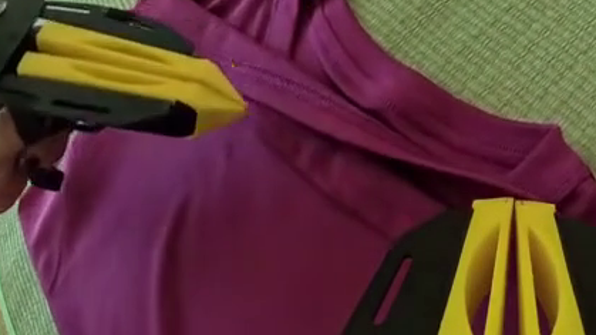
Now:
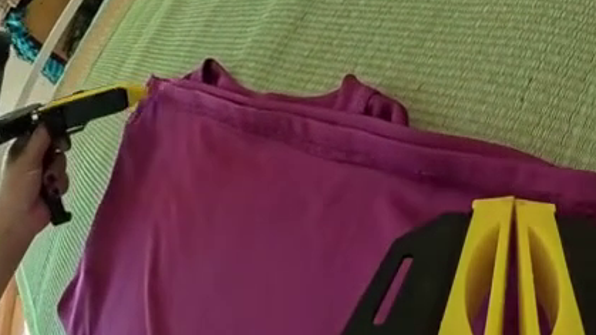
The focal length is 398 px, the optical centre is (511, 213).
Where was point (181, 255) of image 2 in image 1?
[221, 234]
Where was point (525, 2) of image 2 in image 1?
out of view
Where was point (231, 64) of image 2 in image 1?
out of view
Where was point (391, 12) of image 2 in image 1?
out of view
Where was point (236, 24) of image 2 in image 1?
out of view
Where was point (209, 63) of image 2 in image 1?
out of view
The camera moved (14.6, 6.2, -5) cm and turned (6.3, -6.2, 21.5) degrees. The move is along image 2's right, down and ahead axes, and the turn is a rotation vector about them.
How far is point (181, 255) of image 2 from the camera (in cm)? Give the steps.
Same point in image 1: (221, 234)
Lens distortion: too large to triangulate
Depth by eye ≈ 27.3 cm
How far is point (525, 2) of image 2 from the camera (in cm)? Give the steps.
Same point in image 1: out of view, so can't triangulate
Depth by eye ≈ 26.5 cm
